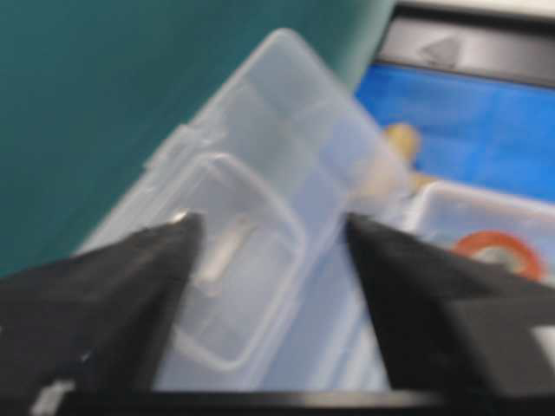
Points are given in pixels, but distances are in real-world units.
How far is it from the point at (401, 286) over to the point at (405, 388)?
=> Measured in 3D, the distance from the point at (401, 286) to the point at (405, 388) is 2.4cm.
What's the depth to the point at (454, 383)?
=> The point at (454, 383) has a depth from the camera of 8.9cm.
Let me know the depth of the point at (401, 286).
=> From where the picture was taken, the point at (401, 286) is about 11.5cm away.
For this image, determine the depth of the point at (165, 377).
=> From the lens, the point at (165, 377) is about 35.9cm away.
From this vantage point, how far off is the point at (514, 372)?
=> Along the camera's viewing axis, the point at (514, 372) is 8.7cm out.
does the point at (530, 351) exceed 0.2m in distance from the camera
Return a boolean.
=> False
